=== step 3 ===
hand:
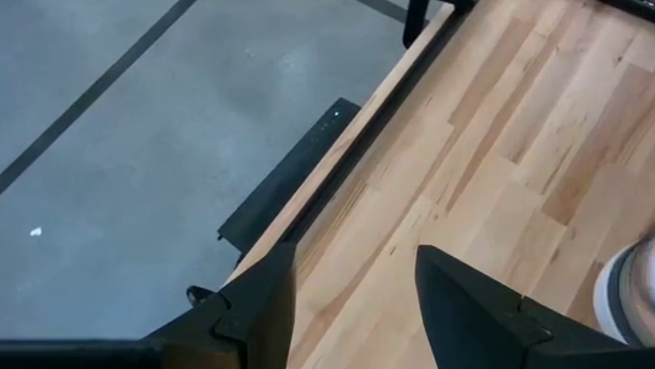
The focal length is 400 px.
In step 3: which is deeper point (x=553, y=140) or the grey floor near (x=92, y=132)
the grey floor near (x=92, y=132)
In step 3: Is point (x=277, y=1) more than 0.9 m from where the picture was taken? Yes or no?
yes
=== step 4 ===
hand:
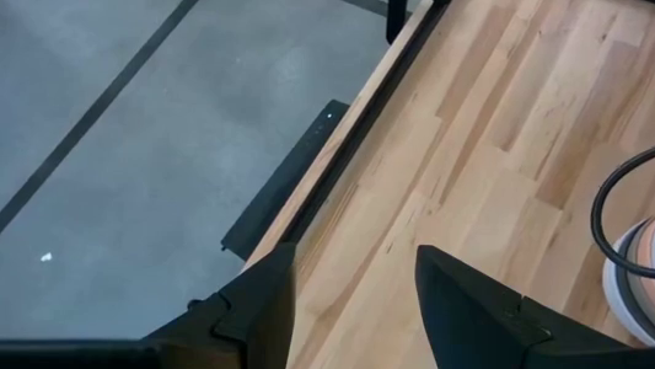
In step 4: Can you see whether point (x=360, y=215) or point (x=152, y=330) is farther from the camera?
point (x=152, y=330)
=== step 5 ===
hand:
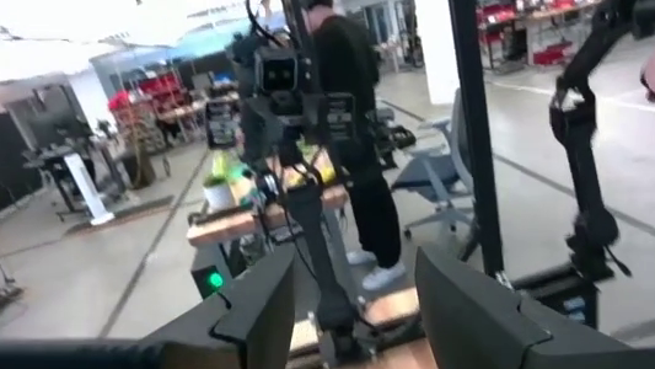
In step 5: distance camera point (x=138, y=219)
5.23 m
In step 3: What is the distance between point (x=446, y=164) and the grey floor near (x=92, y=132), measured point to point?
1.55 m
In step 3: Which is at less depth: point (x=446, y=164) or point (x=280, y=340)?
point (x=280, y=340)
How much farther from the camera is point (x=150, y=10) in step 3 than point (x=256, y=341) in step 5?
1.78 m
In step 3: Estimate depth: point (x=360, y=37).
1.73 m
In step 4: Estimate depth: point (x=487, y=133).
0.56 m
